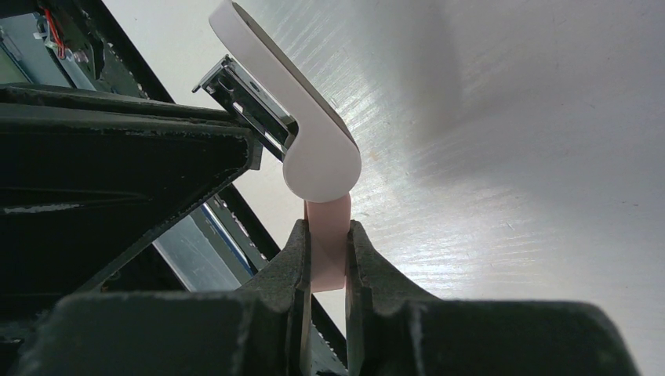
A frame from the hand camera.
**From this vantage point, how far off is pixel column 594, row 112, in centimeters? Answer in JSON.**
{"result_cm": 9.4}

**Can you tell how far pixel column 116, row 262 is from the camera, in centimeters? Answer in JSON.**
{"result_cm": 10.3}

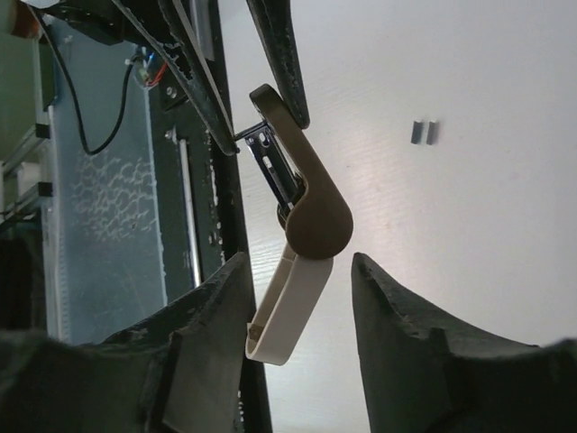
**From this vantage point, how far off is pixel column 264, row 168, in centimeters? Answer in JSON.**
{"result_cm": 14.2}

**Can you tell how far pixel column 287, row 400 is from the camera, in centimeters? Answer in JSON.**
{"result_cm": 37.1}

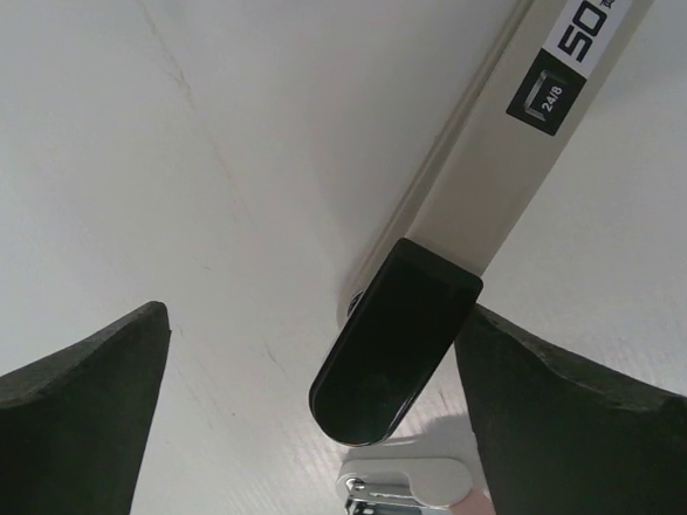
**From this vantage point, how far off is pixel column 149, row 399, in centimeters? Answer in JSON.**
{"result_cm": 12.6}

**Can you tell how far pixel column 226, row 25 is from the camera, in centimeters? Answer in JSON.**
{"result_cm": 18.0}

